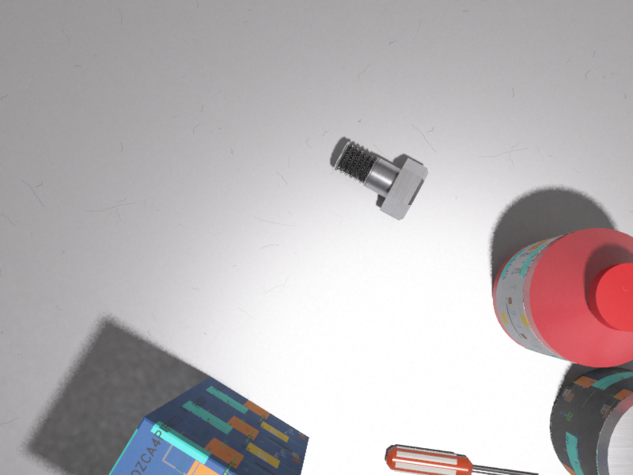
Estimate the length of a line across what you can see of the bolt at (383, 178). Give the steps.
True size ≈ 5.1 cm
Opposite edges: (340, 155), (415, 195)
Size in the image = √((415 - 340)² + (195 - 155)²) = 85 px
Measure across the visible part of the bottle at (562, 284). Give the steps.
True size ≈ 6.0 cm
Opposite edges: (562, 235), (562, 359)
Size in the image = 359 - 235 = 124 px
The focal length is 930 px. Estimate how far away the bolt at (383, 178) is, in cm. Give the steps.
Depth = focal length × true size / size in the image = 930 × 5.1 / 85 = 55.8 cm
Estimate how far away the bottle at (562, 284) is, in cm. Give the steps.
Depth = focal length × true size / size in the image = 930 × 6.0 / 124 = 45.0 cm
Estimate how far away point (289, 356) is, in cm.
57.0
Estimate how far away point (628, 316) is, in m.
0.407
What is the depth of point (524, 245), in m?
0.571
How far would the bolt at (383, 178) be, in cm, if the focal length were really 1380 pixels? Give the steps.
Depth = focal length × true size / size in the image = 1380 × 5.1 / 85 = 82.8 cm
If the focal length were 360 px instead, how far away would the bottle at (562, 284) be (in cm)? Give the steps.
Depth = focal length × true size / size in the image = 360 × 6.0 / 124 = 17.4 cm
